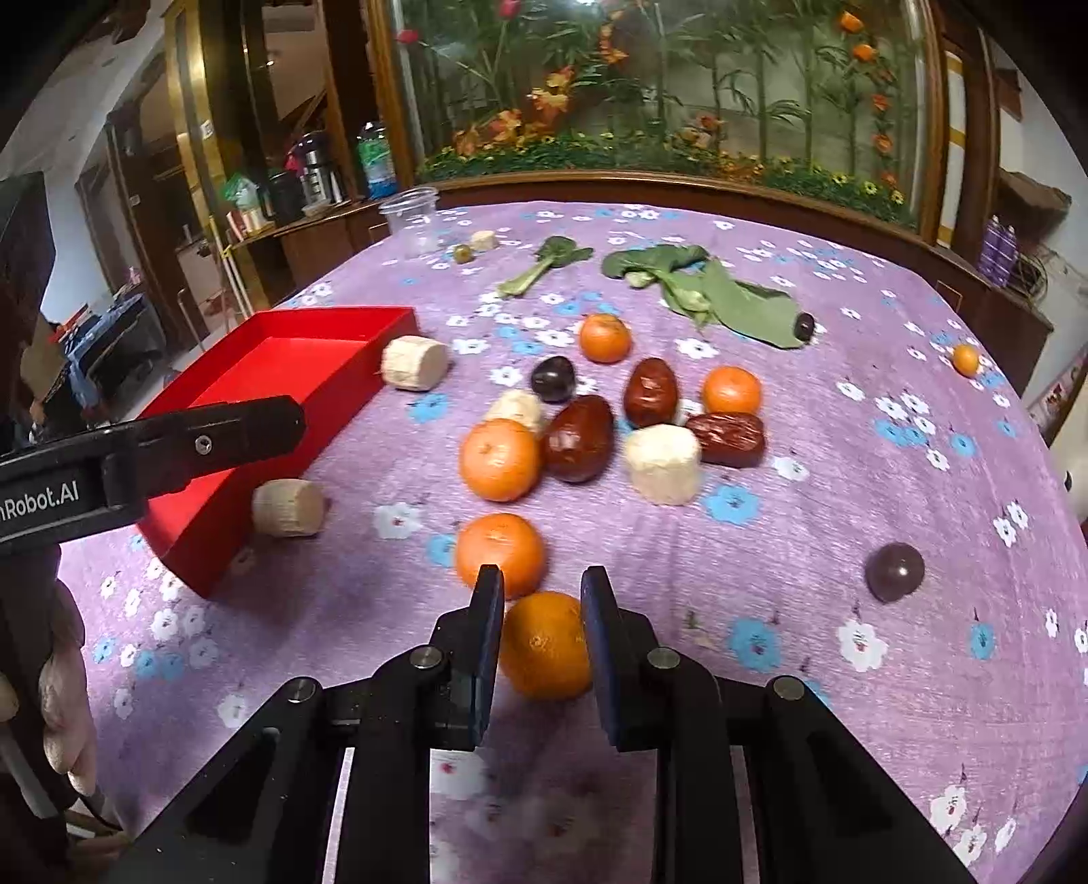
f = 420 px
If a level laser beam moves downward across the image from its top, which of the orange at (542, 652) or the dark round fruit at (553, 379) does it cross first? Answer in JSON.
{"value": "the dark round fruit"}
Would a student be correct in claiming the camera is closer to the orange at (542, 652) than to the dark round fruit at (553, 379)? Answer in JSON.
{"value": "yes"}
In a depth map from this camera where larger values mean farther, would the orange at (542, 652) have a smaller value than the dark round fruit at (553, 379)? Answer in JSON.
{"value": "yes"}
